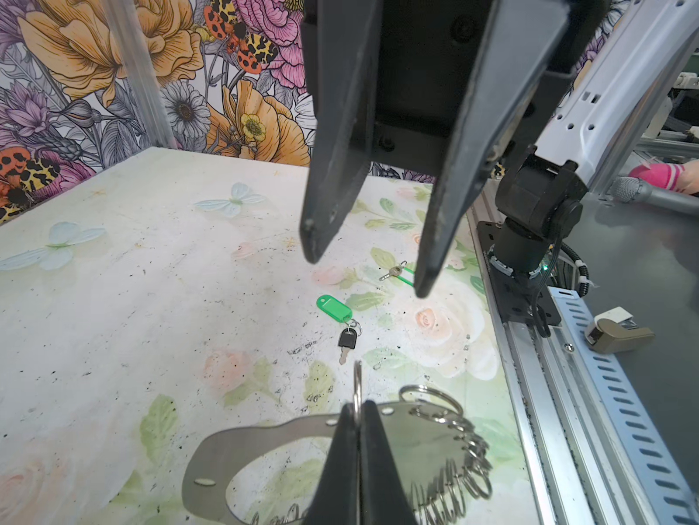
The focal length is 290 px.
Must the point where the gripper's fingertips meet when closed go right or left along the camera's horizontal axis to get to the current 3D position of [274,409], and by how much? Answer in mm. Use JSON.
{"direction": "left", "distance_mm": 72}

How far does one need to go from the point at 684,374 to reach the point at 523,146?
384mm

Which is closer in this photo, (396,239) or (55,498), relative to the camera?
(55,498)

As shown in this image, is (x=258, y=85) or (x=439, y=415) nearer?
(x=439, y=415)

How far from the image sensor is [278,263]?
0.42 m

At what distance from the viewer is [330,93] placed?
79mm

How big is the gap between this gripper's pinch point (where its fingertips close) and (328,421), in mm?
191

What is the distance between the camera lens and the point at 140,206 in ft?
1.70

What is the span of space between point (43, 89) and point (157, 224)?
315 mm

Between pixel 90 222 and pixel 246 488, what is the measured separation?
465mm

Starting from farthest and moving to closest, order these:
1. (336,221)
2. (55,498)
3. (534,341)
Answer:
(534,341) → (55,498) → (336,221)

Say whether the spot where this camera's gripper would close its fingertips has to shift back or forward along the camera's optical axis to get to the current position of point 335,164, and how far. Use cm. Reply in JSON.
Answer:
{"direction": "back", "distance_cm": 2.0}

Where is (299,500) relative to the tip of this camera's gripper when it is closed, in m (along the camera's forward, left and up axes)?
(0.130, 0.041, -0.119)

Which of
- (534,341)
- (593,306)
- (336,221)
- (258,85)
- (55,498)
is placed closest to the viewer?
(336,221)

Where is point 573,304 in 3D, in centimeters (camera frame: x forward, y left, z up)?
(37.9, -29.8, -5.1)

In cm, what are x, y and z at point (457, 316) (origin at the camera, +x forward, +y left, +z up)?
(36.0, -13.4, -6.2)

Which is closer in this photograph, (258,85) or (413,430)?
(413,430)

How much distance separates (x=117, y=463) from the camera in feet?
0.80

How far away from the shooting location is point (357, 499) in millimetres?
70

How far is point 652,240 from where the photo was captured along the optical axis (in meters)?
0.49

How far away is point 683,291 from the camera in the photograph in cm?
40.0

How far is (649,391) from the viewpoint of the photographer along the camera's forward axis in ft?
0.96

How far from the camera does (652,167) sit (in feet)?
1.89

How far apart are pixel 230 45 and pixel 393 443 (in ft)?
2.41

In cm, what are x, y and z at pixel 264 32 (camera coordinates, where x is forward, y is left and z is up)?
(58.9, 16.9, 43.5)

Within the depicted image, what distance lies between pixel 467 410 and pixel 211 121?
780mm

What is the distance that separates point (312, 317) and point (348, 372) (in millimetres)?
79
